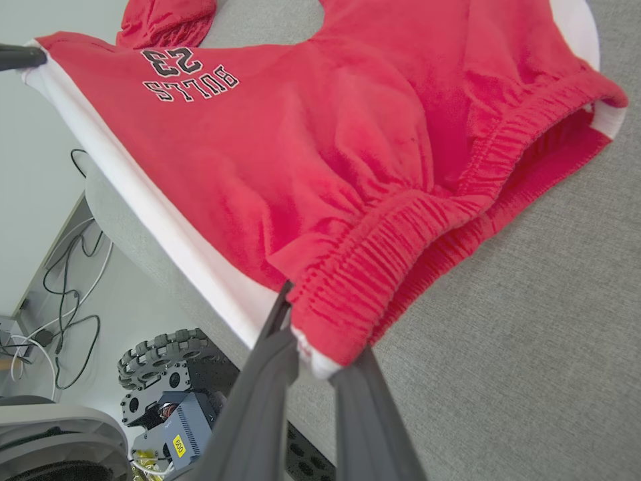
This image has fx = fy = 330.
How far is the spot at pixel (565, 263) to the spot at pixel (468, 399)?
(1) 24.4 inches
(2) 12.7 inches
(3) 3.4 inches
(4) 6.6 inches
3
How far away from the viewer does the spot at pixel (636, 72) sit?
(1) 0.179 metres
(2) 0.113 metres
1
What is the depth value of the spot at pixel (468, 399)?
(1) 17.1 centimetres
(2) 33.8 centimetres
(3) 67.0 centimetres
1
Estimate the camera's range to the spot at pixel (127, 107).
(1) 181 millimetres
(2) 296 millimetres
1
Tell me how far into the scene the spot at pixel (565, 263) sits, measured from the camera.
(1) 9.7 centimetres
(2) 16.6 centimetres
2
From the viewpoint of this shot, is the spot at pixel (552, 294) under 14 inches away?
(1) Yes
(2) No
1
